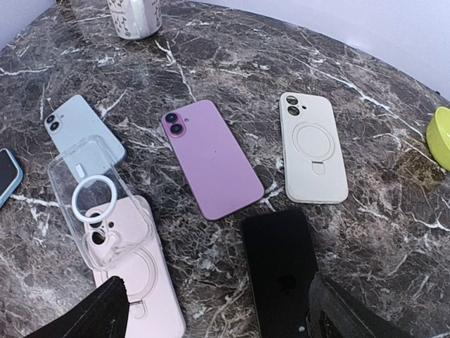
How far is the phone located at (223, 182) from the end effector fingertips?
=> Something like 164 mm.
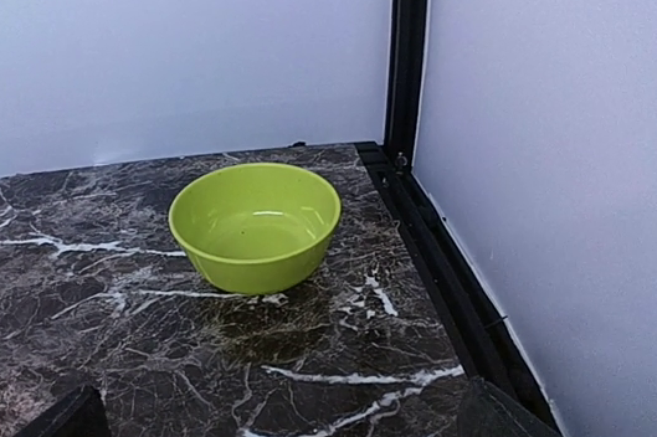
How far is the yellow-green bowl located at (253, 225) from the end effector fingertips?
=> Something like 230 mm.
